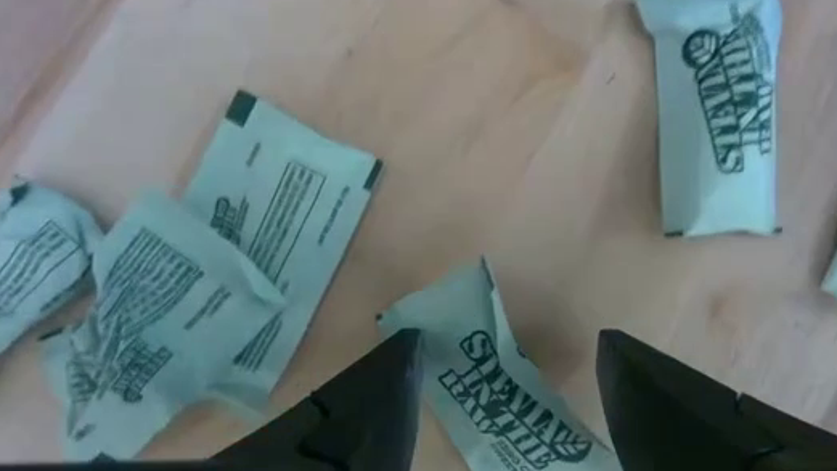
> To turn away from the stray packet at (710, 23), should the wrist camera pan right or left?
Left.
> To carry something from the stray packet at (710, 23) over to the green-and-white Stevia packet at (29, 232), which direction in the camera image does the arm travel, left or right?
Left.
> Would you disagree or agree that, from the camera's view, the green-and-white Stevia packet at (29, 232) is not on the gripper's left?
Disagree.
